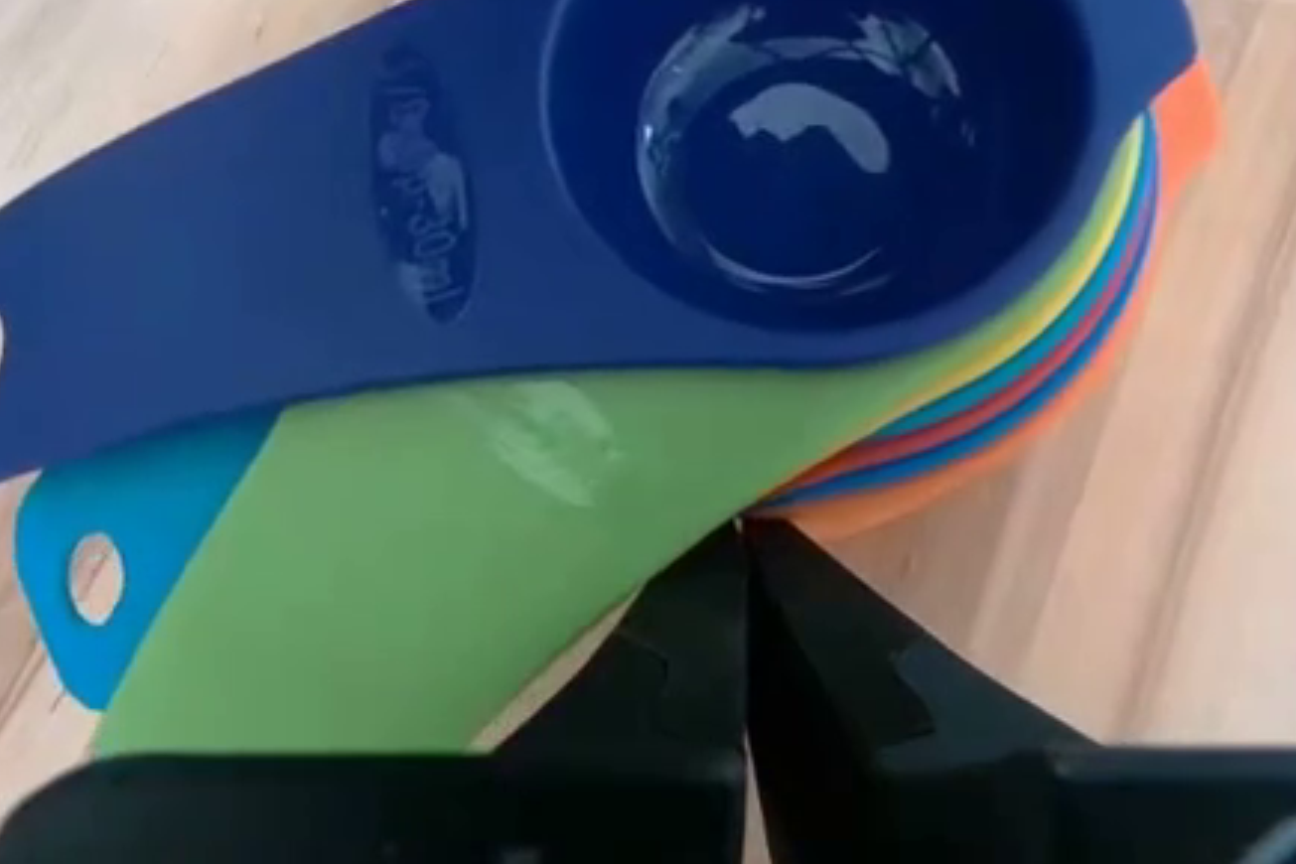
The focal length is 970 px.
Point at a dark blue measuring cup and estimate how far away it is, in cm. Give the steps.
Pixel: (716, 141)
Opposite edges: (1, 209), (1189, 41)
Apparent size = sqrt((1189 - 1)**2 + (209 - 41)**2) = 1200 px
Physical size ~ 11.2 cm
Depth = focal length * physical size / apparent size = 970 * 11.2 / 1200 = 9.1 cm
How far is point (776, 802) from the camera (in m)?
0.084
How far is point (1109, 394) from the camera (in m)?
0.151
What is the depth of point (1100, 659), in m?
0.139
